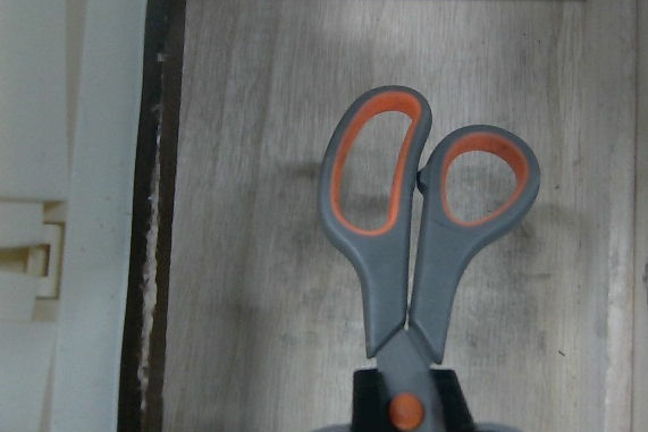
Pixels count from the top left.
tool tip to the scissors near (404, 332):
2.3 centimeters
